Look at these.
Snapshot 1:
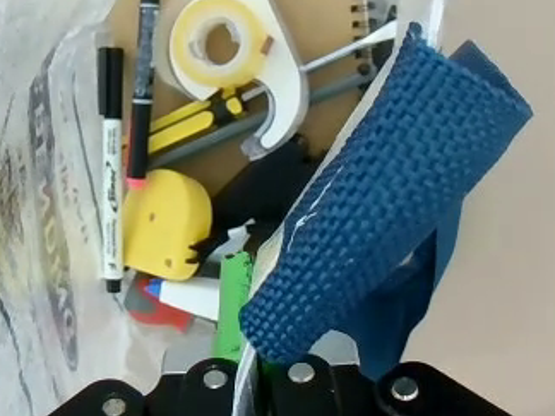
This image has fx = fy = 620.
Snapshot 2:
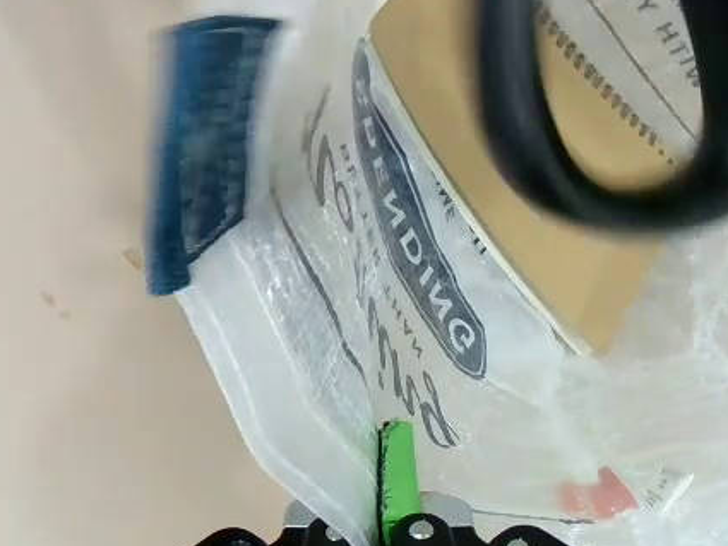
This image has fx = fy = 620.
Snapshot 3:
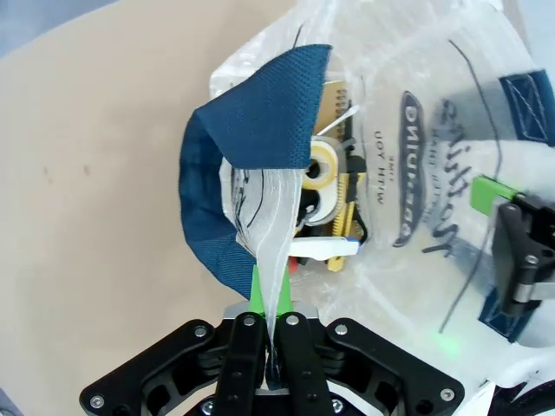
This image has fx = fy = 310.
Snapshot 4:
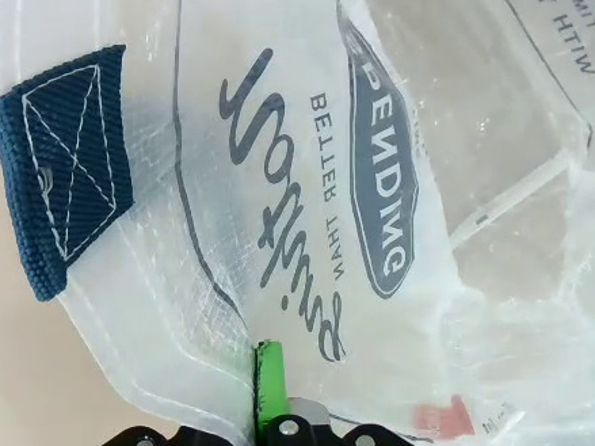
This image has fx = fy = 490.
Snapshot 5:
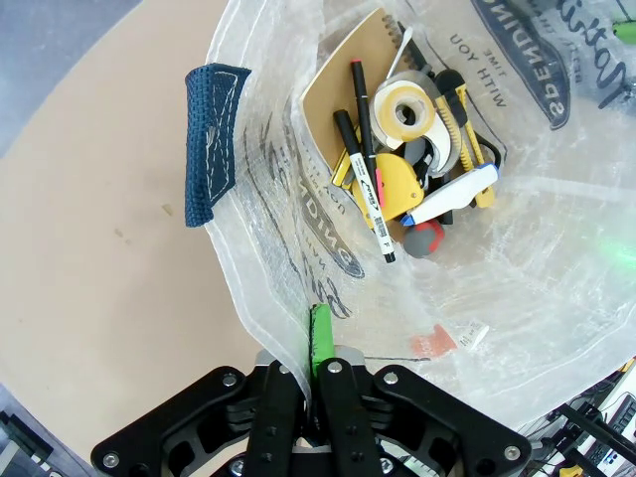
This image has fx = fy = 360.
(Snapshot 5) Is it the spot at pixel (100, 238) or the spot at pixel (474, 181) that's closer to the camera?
The spot at pixel (474, 181), I think.

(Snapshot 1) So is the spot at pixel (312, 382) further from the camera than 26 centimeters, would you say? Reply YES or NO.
NO

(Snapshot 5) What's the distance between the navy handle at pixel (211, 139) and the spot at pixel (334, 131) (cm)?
About 8.4 centimeters.

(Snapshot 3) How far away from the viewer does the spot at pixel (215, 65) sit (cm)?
About 32.8 centimeters.

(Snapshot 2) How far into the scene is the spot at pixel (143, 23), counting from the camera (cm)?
Somewhere near 32.3 centimeters.

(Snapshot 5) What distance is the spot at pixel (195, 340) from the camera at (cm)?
Maybe 35.0 centimeters.

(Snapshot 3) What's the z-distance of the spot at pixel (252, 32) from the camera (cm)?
I'd say 33.1 centimeters.

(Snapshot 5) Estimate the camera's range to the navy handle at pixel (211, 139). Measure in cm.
Around 8.2 centimeters.

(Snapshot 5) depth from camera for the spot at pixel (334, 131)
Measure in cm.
About 15.5 centimeters from the camera.

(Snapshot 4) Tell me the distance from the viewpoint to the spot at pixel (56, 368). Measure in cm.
34.7 centimeters from the camera.

